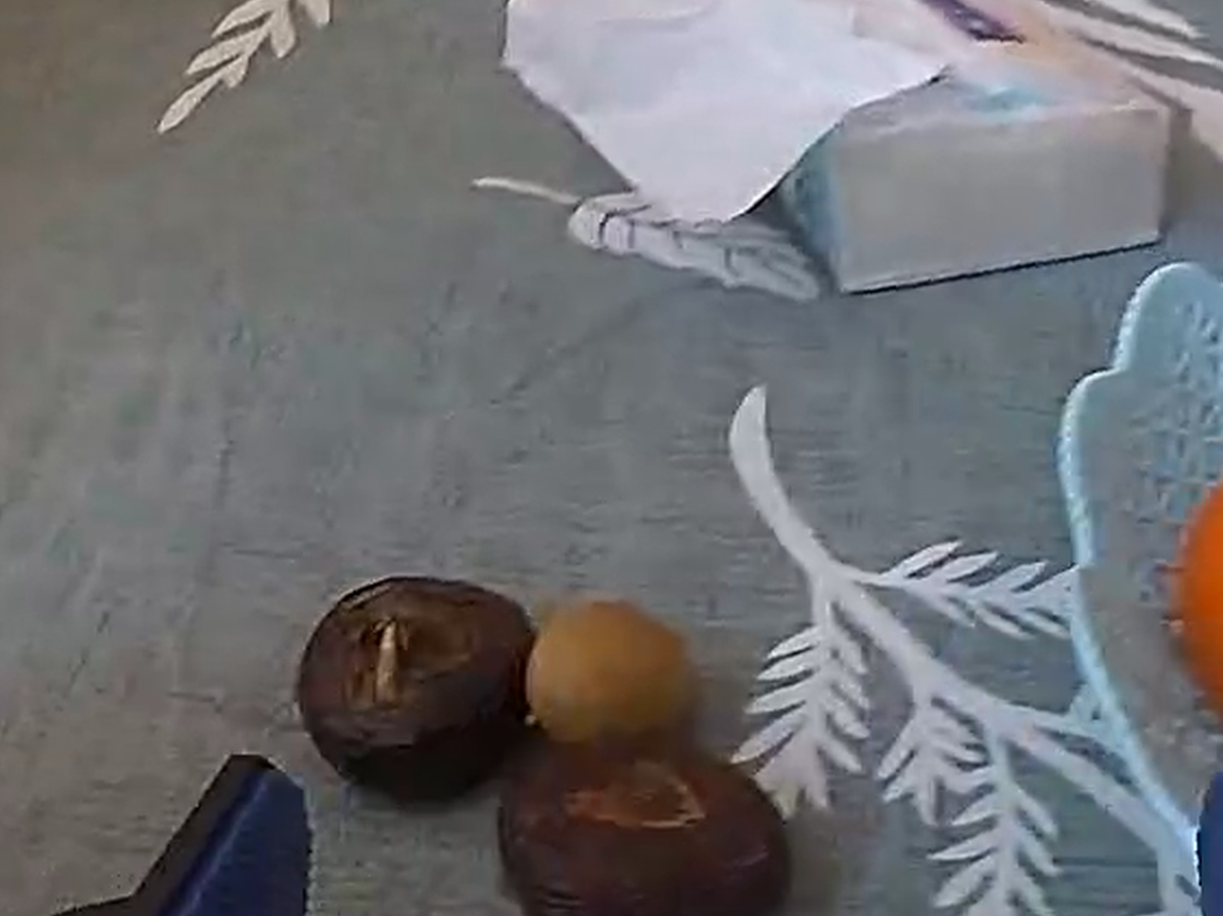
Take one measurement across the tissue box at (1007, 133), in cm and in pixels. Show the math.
Physical size ≈ 6.6 cm
Edge pixels: (935, 281), (1052, 44)
Apparent size = √((1052 - 935)² + (281 - 44)²) = 264 px
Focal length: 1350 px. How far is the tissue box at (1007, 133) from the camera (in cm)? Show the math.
Distance from the camera = focal length × physical size / apparent size = 1350 × 6.6 / 264 = 33.8 cm
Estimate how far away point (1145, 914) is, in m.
0.19
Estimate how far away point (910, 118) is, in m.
0.30
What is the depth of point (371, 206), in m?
0.36
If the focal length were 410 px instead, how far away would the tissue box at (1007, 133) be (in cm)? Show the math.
Distance from the camera = focal length × physical size / apparent size = 410 × 6.6 / 264 = 10.2 cm
